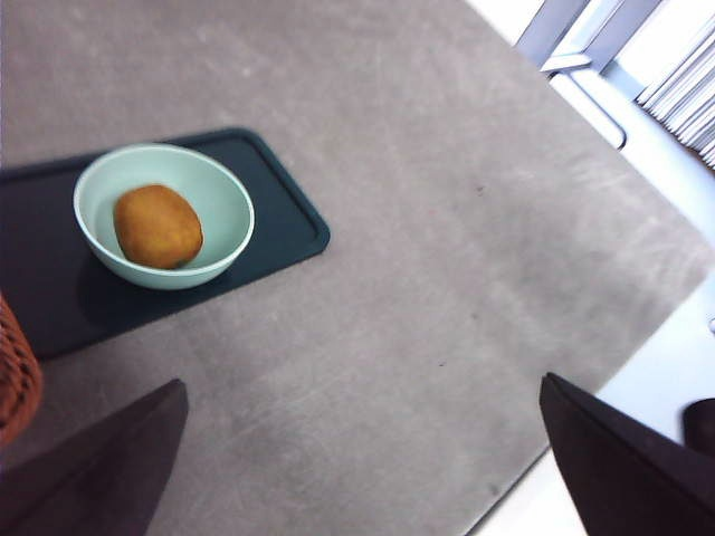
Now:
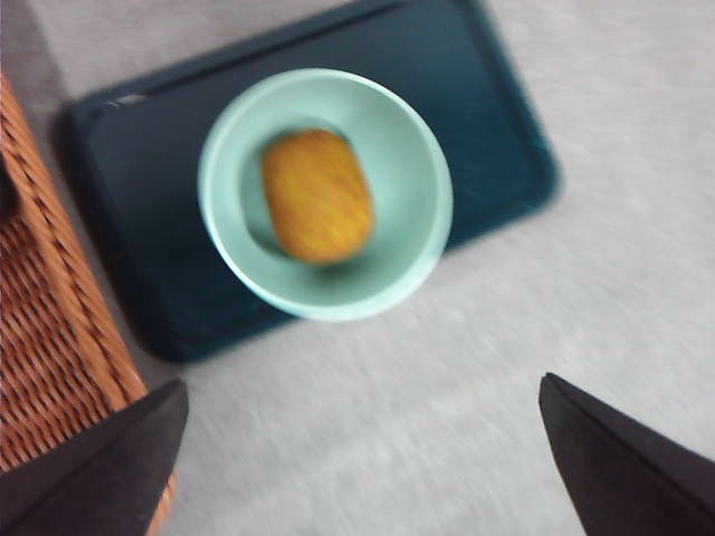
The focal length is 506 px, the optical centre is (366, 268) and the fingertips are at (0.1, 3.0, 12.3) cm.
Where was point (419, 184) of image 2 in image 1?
[236, 217]
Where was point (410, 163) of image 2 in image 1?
[229, 206]
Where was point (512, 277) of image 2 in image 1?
[308, 291]
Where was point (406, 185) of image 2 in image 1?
[227, 221]
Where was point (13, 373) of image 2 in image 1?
out of view
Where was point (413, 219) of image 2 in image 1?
[233, 236]
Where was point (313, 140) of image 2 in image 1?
[155, 187]
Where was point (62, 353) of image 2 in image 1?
out of view
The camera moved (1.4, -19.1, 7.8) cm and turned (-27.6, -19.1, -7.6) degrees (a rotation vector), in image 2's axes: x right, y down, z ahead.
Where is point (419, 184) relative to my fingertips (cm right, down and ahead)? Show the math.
Match in image 1: (236, 217)
Lens distortion: small
Corrected for the turn = (236, 217) rotated by (27.6, 19.1, 7.6) degrees = (430, -70)
Shift in y = -70 - 184 = -254 px
Pixels from centre = -70 - 268 = -338 px
Depth = (focal length × move down - pixels from centre × move ahead) / shift = (506 × (-19.1) - (-338) × 7.8) / (-254) = (-9664.6 - (-2636.4)) / (-254) = -7028.2 / (-254) = 27.7 cm
Right of the camera = (x - centre x) × depth / focal length = (419 - 366) × 27.7 / 506 = 2.9 cm
Down from the camera = (y - centre y) × depth / focal length = (184 - 268) × 27.7 / 506 = -4.6 cm
Offset = (right, down, depth) - fingertips = (2.9, -4.6, 27.7) - (0.1, 3.0, 12.3) = (2.8, -7.6, 15.4) cm
If I closed now, would that point be between the fingertips? no
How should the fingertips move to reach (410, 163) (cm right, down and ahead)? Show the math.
Match in image 1: (229, 206)
Lens distortion: small
Corrected for the turn = (229, 206) rotated by (27.6, 19.1, 7.6) degrees = (423, -85)
Shift in y = -85 - 163 = -248 px
Pixels from centre = -85 - 268 = -353 px
Depth = (focal length × move down - pixels from centre × move ahead) / shift = (506 × (-19.1) - (-353) × 7.8) / (-248) = (-9664.6 - (-2753.4)) / (-248) = -6911.2 / (-248) = 27.9 cm
Right of the camera = (x - centre x) × depth / focal length = (410 - 366) × 27.9 / 506 = 2.4 cm
Down from the camera = (y - centre y) × depth / focal length = (163 - 268) × 27.9 / 506 = -5.8 cm
Offset = (right, down, depth) - fingertips = (2.4, -5.8, 27.9) - (0.1, 3.0, 12.3) = (2.3, -8.8, 15.6) cm
If I closed now, would that point be between the fingertips? no
